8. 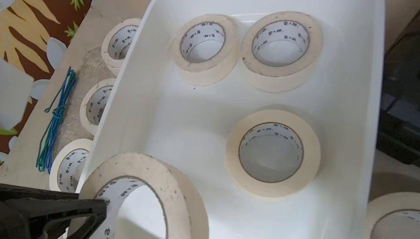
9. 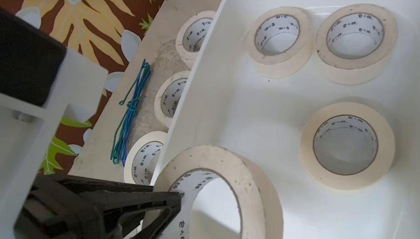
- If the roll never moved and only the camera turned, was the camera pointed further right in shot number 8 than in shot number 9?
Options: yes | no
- yes
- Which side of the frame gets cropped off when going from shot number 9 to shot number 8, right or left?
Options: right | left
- left
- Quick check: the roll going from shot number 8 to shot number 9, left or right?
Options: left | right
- right
